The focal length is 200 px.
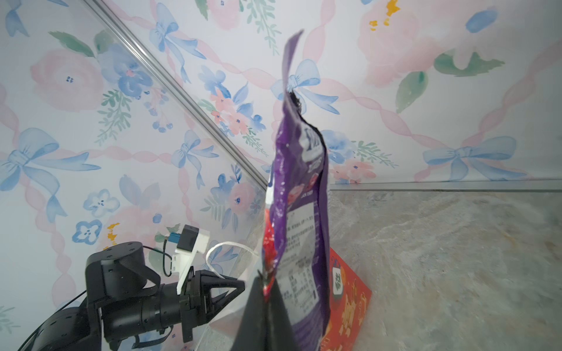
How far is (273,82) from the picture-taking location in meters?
0.53

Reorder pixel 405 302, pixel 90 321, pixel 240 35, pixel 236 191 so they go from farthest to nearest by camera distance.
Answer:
pixel 236 191
pixel 240 35
pixel 405 302
pixel 90 321

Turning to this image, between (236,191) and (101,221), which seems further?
(236,191)

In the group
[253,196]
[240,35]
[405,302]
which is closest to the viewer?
[405,302]

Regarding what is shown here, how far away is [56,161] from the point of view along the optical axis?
1.605ft

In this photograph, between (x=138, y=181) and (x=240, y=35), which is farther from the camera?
(x=138, y=181)

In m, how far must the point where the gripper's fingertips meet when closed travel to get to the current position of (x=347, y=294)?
0.33

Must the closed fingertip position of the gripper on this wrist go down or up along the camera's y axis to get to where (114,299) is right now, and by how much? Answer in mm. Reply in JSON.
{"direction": "down", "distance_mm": 113}

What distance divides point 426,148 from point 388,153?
0.264 feet

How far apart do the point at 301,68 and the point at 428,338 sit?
0.56 meters

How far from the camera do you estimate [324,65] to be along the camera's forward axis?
1.426ft

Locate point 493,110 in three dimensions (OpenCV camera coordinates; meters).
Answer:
(0.415, -0.112, 0.360)

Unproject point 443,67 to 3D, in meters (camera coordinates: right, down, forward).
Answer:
(0.311, -0.178, 0.346)

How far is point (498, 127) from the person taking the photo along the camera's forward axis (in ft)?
1.23

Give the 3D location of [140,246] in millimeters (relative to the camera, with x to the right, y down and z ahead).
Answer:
(-196, 103, 308)

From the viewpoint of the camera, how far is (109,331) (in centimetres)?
28.2

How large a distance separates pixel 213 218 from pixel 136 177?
0.988ft

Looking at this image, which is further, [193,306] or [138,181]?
[138,181]

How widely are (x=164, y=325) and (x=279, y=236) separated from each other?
33.9 centimetres

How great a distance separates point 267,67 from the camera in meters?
0.50

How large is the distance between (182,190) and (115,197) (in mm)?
194

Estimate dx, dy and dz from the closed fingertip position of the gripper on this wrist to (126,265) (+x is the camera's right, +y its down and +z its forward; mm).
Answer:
(-199, 70, 189)

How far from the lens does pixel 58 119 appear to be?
19.62 inches

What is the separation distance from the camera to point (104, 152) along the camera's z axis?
559 mm

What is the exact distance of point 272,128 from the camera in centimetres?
65.8

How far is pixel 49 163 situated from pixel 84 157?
0.07 metres

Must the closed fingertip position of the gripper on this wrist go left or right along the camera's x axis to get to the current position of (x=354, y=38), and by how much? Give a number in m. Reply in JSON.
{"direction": "right", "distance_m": 0.169}
